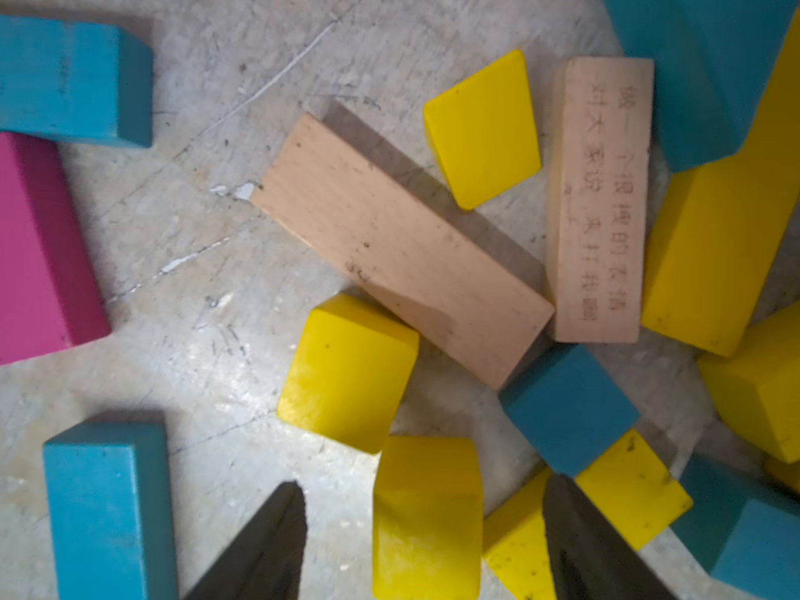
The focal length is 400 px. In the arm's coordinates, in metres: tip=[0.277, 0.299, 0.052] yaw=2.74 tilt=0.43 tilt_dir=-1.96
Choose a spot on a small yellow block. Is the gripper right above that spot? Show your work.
Small yellow block: pixel (426, 515)
Going straight down, the gripper lands at: (422, 480)
Gap right in the picture: about 0.001 m
Gap up in the picture: about -0.008 m
Picture right, in the arm's axes = (cos(yaw), sin(yaw)) = (cos(2.74), sin(2.74)) = (-0.920, 0.391)
Picture up, in the arm's axes = (-sin(yaw), cos(yaw)) = (-0.391, -0.920)
Move = gap right * picture right + gap up * picture up = 0.001 * (-0.920, 0.391) + (-0.008) * (-0.391, -0.920) = (0.002, 0.008) m
Target = tip + move = (0.277, 0.299) + (0.002, 0.008) = (0.279, 0.307) m
Length of the move = sqrt(0.002^2 + 0.008^2) = 0.008 m
Lined up (within 0.02 m)? 0.008 < 0.02, so yes
